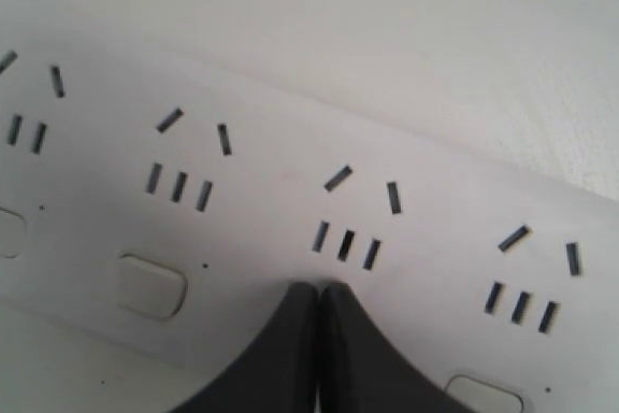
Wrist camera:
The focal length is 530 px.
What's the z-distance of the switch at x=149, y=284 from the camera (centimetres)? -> About 13.1 centimetres.
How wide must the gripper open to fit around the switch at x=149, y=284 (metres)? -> About 0.017 metres, judging by the image.
